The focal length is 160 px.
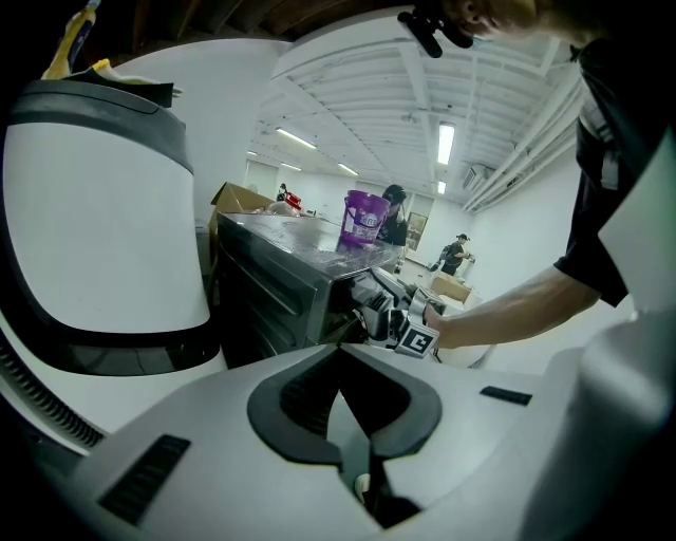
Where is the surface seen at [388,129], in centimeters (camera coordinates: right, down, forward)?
(94.0, -257.1, 229.8)

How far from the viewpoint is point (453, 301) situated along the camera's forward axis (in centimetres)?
221.0

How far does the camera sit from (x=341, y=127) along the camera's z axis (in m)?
2.609

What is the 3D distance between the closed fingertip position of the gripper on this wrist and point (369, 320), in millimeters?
237

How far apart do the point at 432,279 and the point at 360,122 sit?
3.169 meters

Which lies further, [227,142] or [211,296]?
[227,142]

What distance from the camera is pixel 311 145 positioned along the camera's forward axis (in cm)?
332.8

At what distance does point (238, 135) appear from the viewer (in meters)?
1.022

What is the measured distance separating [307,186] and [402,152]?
3.431m

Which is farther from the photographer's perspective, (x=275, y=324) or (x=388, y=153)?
(x=388, y=153)

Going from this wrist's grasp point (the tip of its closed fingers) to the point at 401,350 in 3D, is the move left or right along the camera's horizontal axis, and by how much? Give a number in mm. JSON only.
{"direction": "right", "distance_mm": 106}

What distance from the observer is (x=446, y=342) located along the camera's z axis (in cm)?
27.1

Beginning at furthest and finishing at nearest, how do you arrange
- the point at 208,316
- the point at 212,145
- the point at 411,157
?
the point at 411,157
the point at 212,145
the point at 208,316

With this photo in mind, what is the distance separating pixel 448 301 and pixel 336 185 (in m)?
4.611

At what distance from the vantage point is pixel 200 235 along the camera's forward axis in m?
0.778

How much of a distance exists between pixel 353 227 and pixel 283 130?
3710 mm

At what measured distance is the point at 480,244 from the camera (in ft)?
9.918

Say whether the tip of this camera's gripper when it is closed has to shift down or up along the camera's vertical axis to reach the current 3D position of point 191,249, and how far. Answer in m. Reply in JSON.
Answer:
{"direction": "up", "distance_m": 0.087}

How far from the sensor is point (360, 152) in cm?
370.8

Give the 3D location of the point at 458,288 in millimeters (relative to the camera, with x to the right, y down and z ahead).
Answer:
(2040, 331, 2281)

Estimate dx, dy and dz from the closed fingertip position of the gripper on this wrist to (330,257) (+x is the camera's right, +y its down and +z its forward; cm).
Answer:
(-2.2, -7.8, 22.1)

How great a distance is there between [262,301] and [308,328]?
0.157 metres

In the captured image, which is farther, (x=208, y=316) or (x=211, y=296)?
(x=211, y=296)

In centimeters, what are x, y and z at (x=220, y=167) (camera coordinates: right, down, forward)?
(-98.9, -86.6, 103.8)

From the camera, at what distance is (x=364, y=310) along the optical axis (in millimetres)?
355

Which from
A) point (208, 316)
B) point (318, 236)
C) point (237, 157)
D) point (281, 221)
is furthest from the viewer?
point (237, 157)

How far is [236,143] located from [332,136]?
118.73 inches
